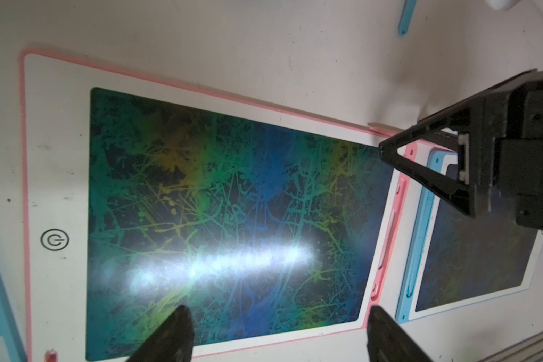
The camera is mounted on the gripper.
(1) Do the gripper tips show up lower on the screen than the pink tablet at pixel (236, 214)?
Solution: Yes.
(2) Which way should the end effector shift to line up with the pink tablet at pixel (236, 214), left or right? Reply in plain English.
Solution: Left, no doubt.
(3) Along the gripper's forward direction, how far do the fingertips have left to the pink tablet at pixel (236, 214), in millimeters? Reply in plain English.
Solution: Still 85 mm.
